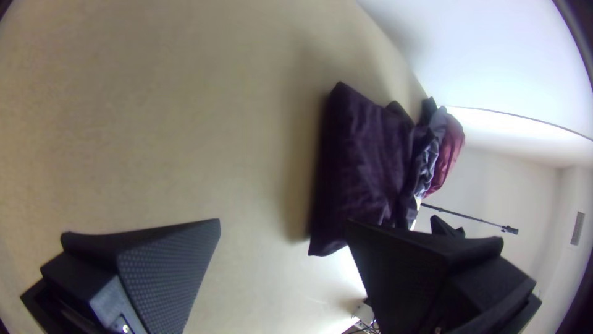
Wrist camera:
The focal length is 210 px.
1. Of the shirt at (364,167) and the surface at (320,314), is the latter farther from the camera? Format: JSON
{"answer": true}
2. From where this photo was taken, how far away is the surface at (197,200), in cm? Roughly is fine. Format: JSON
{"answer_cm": 18}
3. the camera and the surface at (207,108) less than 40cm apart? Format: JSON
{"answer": true}
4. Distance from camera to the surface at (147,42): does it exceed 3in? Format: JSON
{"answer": true}
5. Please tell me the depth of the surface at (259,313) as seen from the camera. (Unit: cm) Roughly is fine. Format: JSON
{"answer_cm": 25}
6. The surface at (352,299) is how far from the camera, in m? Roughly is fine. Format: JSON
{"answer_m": 0.44}
